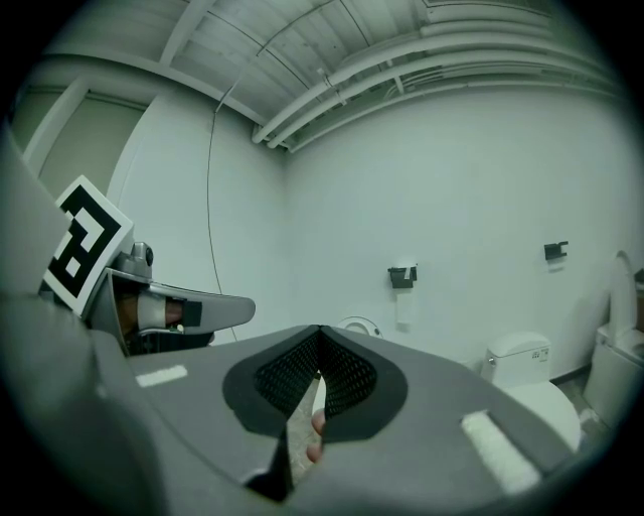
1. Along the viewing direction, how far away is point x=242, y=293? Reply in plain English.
112.3 cm, roughly.
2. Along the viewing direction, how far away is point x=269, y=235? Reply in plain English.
142.2 cm, roughly.
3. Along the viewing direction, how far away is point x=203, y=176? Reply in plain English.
93.7 cm, roughly.
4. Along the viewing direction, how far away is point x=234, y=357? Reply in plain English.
6.0 cm, roughly.
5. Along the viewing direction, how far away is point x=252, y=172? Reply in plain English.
131.2 cm, roughly.
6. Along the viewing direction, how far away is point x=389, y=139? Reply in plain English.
100.1 cm, roughly.
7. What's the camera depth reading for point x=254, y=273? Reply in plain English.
Roughly 124.2 cm.
